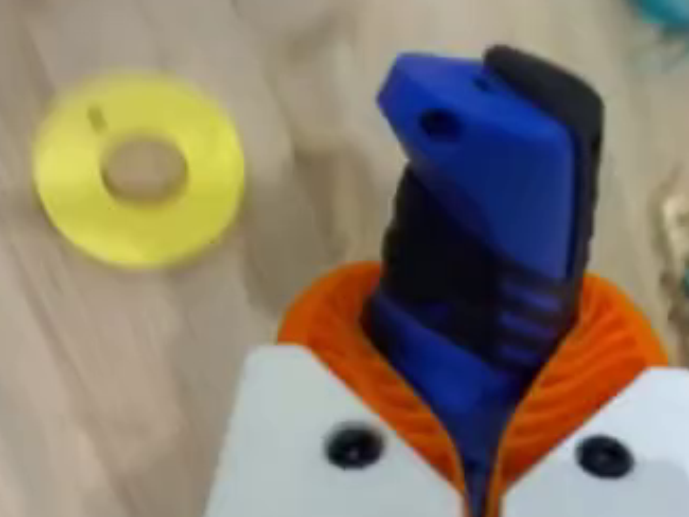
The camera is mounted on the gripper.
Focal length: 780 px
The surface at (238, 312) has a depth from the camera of 0.41 metres.
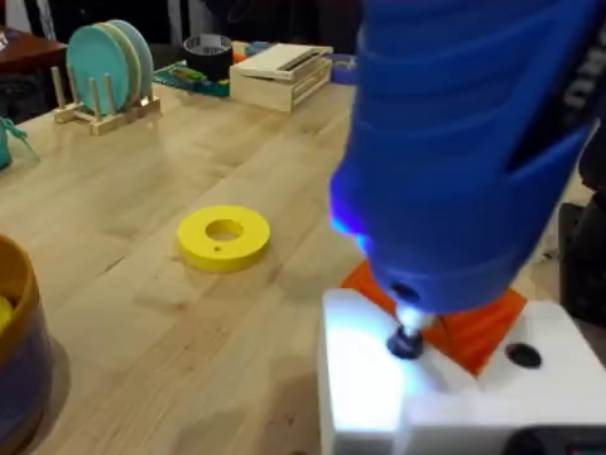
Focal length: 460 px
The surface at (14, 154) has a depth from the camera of 0.57 metres.
